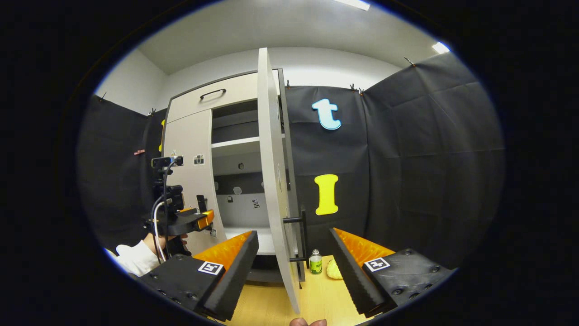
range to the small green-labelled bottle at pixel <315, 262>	56 cm
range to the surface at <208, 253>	8 cm
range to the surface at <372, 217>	93 cm
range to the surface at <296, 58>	108 cm
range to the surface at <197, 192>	42 cm
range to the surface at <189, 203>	42 cm
